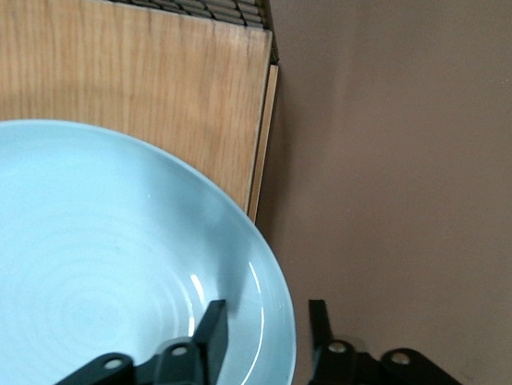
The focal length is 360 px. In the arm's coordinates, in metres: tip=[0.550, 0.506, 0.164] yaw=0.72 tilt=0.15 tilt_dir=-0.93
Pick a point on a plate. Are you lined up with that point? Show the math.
Plate: pixel (116, 242)
Where the gripper would land: (267, 318)
Gap right in the picture: about -0.064 m
Gap up in the picture: about 0.040 m
Picture right, in the arm's axes = (cos(yaw), sin(yaw)) = (cos(0.72), sin(0.72)) = (0.752, 0.659)
Picture up, in the arm's axes = (-sin(yaw), cos(yaw)) = (-0.659, 0.752)
Move = gap right * picture right + gap up * picture up = -0.064 * (0.752, 0.659) + 0.040 * (-0.659, 0.752) = (-0.074, -0.012) m
New position = tip + move = (0.550, 0.506) + (-0.074, -0.012) = (0.476, 0.494) m
Length of the move = sqrt((-0.074)^2 + (-0.012)^2) = 0.075 m
Lined up (within 0.02 m)? 0.075 >= 0.02, so no
